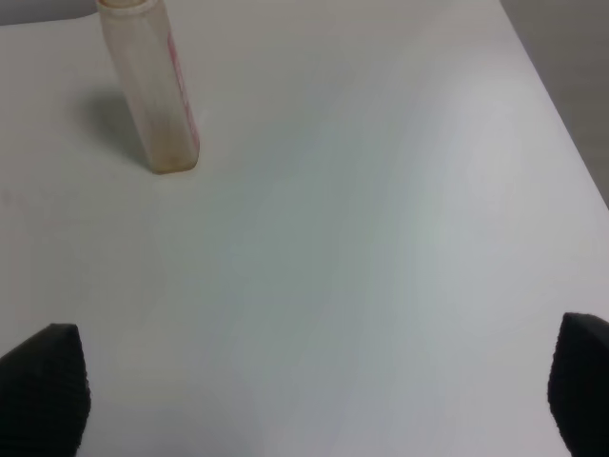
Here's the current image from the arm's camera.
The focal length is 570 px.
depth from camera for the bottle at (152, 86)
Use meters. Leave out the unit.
0.392
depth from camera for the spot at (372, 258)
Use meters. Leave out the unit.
0.408
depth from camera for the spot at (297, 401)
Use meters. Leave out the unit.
0.345
